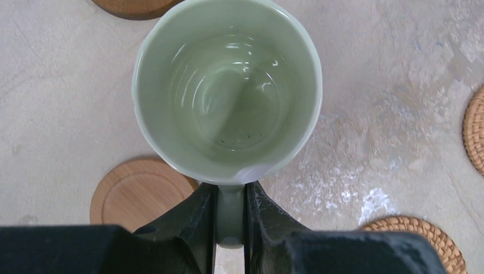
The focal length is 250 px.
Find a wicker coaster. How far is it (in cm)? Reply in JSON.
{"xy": [399, 222], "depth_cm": 19.3}
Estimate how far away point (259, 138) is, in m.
0.145
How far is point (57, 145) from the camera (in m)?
0.199
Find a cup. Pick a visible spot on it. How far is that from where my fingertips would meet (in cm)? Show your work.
Where the fingertips would meet: at (232, 180), depth: about 14.8 cm
Cup: at (227, 77), depth: about 14.5 cm
Forward = object depth - fingertip depth = 14.5 - 14.8 = -0.3 cm
Right of the fingertips: about -0.3 cm
Down from the fingertips: about -6.2 cm
Straight-line distance = sqrt(forward^2 + right^2 + down^2) = sqrt((-0.3)^2 + (-0.3)^2 + (-6.2)^2) = 6.2 cm
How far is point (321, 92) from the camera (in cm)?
10.9
